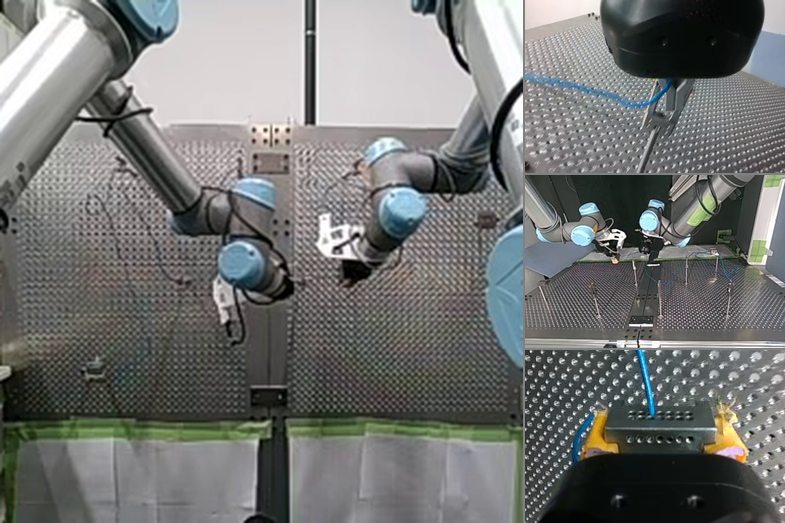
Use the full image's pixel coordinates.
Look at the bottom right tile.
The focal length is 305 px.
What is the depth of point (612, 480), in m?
0.082
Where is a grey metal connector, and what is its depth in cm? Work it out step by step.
Position in the image: (658, 431)
Edges: (605, 426), (715, 426)
Size in the image = 715 - 605 = 110 px
Actual size ≈ 4.3 cm
Distance from the camera = focal length × actual size / size in the image = 305 × 4.3 / 110 = 11.9 cm
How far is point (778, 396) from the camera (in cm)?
30.7
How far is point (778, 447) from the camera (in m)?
0.323
